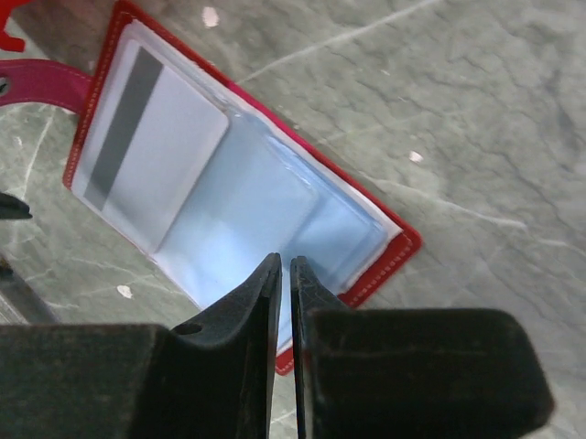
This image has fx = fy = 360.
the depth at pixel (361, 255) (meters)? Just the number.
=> 0.145
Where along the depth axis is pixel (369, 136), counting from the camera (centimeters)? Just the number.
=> 13.8
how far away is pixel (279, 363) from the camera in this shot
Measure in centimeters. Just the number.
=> 18.8
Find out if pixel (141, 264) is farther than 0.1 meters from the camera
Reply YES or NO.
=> YES
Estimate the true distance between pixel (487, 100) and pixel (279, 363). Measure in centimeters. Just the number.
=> 15.4
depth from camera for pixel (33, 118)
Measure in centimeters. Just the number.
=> 19.2
